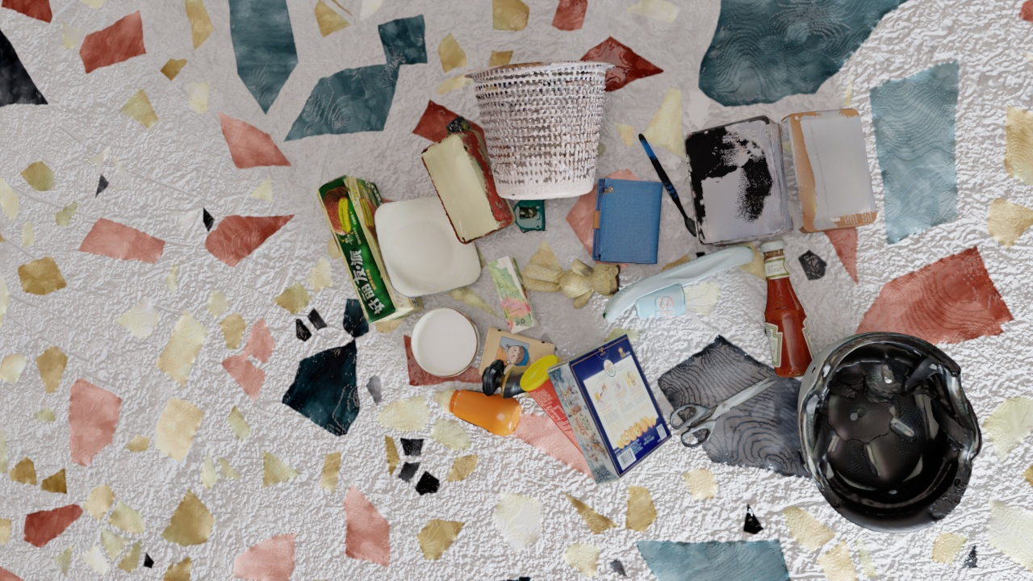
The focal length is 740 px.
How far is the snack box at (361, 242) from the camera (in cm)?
122.5
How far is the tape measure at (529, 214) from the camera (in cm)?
121.5
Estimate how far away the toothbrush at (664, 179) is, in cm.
117.3
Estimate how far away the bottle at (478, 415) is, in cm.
121.9
